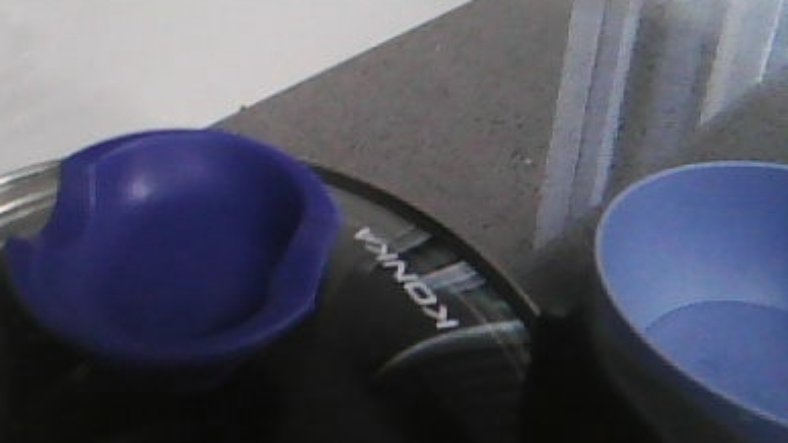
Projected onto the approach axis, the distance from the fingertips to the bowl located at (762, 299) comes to 0.263 meters.
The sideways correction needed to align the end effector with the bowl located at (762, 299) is 0.207 meters to the right.
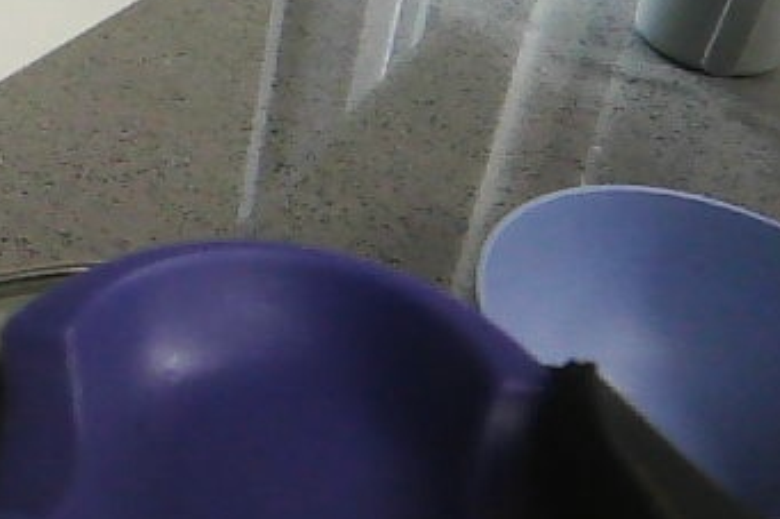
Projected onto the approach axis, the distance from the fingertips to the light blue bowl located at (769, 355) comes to 0.249 meters.
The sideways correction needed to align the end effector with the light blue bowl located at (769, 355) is 0.176 meters to the right.
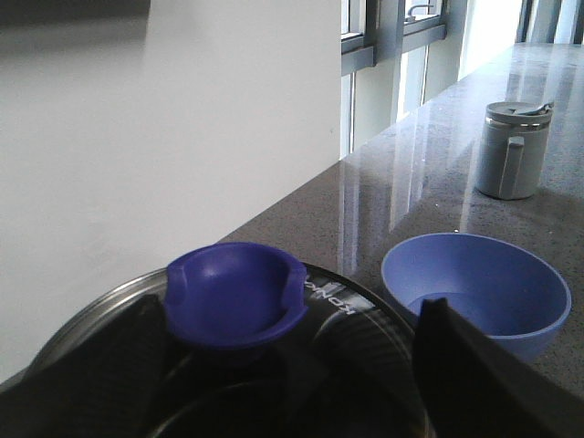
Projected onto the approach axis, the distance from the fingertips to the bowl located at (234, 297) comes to 0.059 meters.
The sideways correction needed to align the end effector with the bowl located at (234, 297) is 0.022 meters to the left.
